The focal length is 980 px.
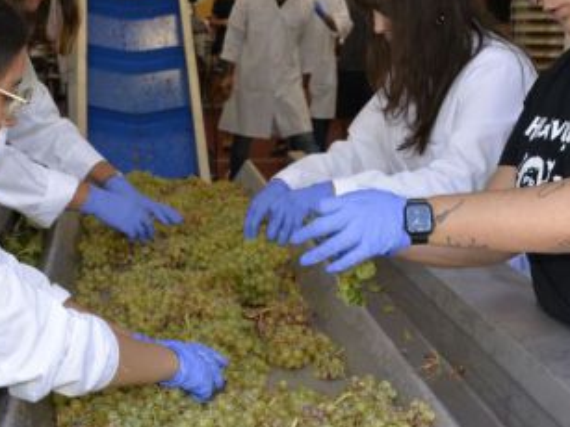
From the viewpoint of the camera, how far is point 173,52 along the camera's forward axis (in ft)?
18.7

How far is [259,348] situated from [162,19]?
398 cm

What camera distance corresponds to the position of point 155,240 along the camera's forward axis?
295 cm

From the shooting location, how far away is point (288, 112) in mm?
7722

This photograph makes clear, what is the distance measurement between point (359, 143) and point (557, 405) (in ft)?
5.48

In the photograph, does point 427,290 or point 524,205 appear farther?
point 427,290

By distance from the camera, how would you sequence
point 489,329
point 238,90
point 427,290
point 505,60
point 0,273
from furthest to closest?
point 238,90, point 505,60, point 427,290, point 489,329, point 0,273

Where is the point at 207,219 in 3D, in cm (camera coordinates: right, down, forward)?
(-25, 2, 315)

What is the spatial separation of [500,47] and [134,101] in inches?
125

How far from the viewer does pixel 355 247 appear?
181 cm

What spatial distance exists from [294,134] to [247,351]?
5715 millimetres

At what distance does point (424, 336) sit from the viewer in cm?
217

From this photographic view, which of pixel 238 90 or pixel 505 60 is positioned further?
pixel 238 90

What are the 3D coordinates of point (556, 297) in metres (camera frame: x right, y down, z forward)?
(0.52, 0.16, 1.87)

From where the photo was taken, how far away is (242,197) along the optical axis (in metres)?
3.56

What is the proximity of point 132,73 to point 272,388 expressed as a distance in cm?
385

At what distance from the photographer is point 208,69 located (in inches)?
460

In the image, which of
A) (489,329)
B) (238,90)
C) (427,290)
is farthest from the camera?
(238,90)

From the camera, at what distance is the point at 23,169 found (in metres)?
2.60

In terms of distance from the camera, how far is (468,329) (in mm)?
1950

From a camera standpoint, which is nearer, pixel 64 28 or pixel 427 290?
pixel 427 290

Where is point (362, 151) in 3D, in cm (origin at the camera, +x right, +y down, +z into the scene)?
(25, -20, 311)

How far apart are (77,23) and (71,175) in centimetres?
81
